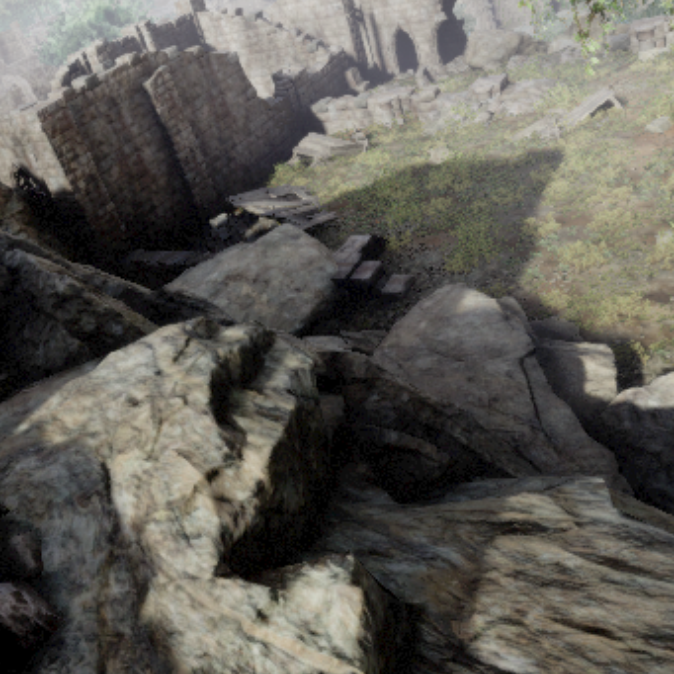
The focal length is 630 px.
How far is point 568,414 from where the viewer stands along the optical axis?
1003cm

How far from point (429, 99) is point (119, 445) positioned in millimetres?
26469

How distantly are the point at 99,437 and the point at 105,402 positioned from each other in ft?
1.48

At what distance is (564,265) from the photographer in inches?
627

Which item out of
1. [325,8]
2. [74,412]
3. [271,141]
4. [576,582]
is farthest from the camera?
[325,8]

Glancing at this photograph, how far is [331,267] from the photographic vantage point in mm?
17549

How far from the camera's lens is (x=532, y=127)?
2293 cm

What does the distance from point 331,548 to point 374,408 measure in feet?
10.6

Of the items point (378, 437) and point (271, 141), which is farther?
point (271, 141)

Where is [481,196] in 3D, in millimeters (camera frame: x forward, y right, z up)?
(20472, 4570, 4605)

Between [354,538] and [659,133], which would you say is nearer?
[354,538]

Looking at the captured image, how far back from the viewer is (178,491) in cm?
455

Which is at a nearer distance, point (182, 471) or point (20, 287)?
point (182, 471)

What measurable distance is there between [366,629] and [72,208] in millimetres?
20763

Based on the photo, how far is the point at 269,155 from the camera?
29.9 meters

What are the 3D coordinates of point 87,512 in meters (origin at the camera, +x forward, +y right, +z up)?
(4.60, -1.80, -1.23)

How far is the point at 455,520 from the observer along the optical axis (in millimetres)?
5210

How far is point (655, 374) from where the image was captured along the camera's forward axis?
1244 cm

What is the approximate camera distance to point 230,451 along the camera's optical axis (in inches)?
192

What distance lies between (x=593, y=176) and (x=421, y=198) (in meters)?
5.35

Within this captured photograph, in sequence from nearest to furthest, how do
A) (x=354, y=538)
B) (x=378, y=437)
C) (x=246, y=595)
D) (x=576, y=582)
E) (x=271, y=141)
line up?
(x=246, y=595)
(x=576, y=582)
(x=354, y=538)
(x=378, y=437)
(x=271, y=141)

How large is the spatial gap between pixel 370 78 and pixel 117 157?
2144 centimetres

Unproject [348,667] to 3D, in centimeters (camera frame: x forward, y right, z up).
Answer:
(341, 3, -158)
